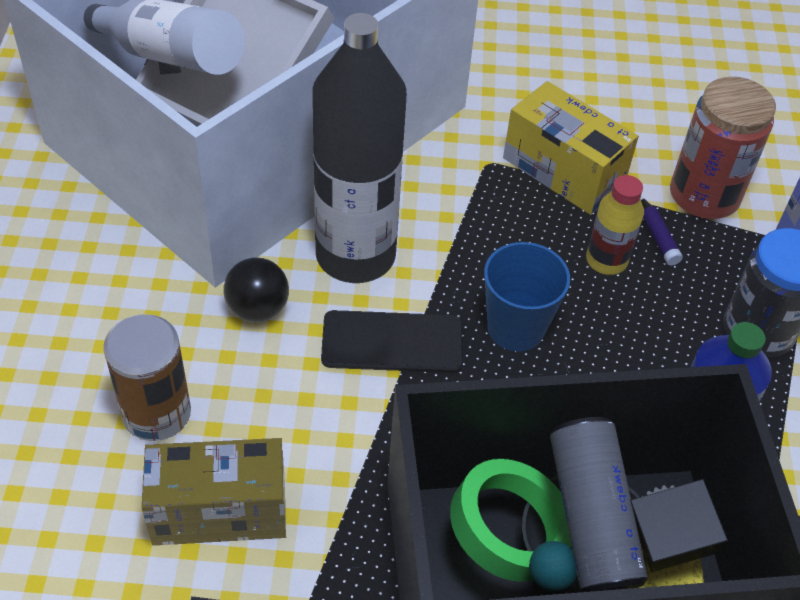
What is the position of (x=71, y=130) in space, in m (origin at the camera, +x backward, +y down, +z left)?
(-1.255, -0.184, 0.357)

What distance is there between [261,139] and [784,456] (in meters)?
0.596

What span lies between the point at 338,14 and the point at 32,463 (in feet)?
2.284

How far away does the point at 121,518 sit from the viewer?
1.054m

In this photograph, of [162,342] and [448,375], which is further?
[448,375]

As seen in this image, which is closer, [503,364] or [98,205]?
[503,364]

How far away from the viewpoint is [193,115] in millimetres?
1177

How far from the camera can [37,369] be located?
114.8 centimetres

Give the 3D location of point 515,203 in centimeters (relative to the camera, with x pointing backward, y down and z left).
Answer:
(-131.3, -11.0, -13.1)

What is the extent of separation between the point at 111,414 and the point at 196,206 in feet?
0.717

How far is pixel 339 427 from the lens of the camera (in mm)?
1123

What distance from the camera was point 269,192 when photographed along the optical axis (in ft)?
3.910

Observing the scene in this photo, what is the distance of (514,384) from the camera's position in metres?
0.957

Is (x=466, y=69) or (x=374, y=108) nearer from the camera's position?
(x=374, y=108)

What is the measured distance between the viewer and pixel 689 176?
127.6 cm

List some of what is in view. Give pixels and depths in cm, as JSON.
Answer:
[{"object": "box", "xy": [568, 146], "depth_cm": 126.4}, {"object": "can", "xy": [148, 376], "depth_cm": 101.5}]

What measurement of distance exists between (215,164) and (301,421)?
0.856ft

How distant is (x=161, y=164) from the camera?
113.6 cm
